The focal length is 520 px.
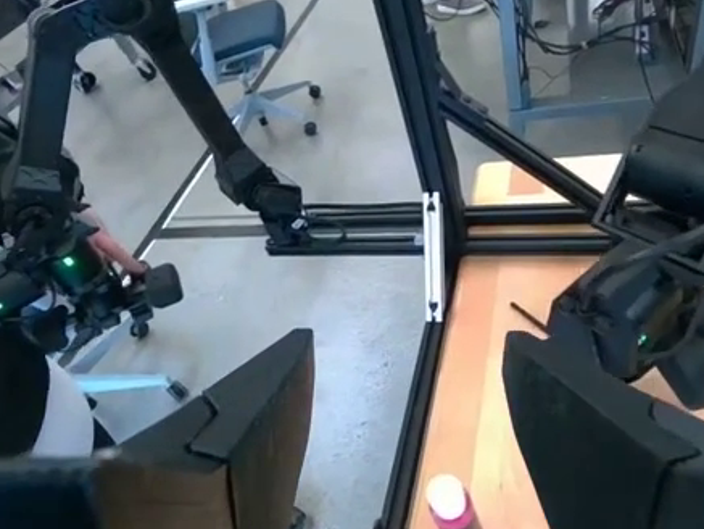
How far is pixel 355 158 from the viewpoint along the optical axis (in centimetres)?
241.6

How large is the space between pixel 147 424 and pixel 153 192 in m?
1.430

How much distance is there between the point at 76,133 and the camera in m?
3.659

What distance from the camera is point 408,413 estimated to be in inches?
21.40

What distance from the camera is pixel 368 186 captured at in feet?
7.371

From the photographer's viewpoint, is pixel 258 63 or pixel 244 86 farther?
pixel 244 86

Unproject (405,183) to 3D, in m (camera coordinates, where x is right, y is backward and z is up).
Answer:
(0.224, -2.190, 0.341)

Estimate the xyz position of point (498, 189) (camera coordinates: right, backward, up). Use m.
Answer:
(0.210, -0.742, 0.107)

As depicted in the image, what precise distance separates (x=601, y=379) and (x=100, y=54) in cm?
560.7

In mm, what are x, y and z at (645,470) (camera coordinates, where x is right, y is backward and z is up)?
(34, -60, -24)

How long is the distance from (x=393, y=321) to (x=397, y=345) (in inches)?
3.83

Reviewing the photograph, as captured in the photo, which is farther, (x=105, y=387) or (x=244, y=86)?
(x=244, y=86)

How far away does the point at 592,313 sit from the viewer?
0.325m

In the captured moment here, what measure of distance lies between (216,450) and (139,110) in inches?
155.82

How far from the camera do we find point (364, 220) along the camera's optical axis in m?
0.761

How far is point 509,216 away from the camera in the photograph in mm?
674

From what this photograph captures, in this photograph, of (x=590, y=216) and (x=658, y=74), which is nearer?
(x=590, y=216)

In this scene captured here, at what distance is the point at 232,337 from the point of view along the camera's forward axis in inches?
73.90

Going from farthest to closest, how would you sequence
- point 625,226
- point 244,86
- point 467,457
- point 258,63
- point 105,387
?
1. point 244,86
2. point 258,63
3. point 105,387
4. point 467,457
5. point 625,226

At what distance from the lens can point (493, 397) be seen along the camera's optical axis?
1.748 feet

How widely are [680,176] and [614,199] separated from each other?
47 mm

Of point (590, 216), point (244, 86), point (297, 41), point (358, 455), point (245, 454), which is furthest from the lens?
point (297, 41)

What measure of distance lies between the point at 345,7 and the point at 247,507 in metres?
4.164
